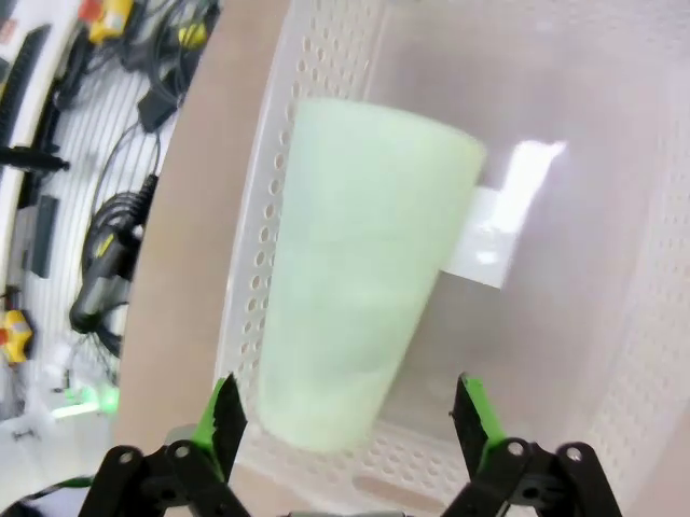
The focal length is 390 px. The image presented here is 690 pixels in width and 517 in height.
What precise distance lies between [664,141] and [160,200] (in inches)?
14.35

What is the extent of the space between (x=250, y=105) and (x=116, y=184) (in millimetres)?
367

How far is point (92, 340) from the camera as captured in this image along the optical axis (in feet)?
1.73

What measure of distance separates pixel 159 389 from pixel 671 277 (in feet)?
1.26

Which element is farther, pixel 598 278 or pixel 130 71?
pixel 130 71

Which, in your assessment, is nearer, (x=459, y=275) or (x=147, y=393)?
(x=459, y=275)

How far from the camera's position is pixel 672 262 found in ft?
0.57

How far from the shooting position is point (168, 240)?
0.29 meters

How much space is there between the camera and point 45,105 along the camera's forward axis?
0.55 metres

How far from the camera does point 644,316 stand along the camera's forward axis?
0.18 meters

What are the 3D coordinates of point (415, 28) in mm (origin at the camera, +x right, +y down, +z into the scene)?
(45, -160, 219)

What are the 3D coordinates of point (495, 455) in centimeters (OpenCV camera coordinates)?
(3.8, 4.7, 8.8)

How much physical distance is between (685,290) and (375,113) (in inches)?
8.22

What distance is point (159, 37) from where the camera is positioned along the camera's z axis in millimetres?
432

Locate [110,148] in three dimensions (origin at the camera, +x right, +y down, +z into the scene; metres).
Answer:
(-0.369, -0.195, 0.514)

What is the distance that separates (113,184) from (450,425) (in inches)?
21.73

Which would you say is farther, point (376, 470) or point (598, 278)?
point (376, 470)

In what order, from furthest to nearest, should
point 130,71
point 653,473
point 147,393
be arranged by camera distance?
point 130,71
point 147,393
point 653,473

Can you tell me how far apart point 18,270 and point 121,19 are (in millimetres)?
550

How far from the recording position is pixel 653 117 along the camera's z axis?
0.17 m

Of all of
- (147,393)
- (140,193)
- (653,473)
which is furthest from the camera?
(140,193)

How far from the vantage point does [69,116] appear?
0.56 metres

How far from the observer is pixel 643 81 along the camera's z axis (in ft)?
0.56
